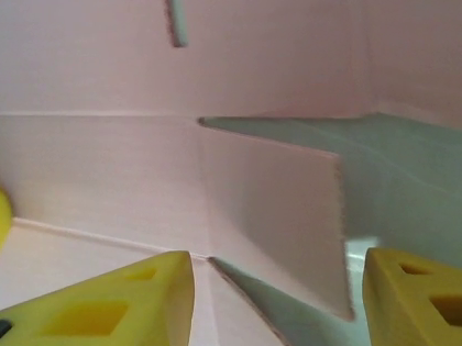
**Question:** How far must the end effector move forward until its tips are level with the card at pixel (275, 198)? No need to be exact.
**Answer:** Roughly 2 cm.

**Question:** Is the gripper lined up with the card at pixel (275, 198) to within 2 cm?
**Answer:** Yes.

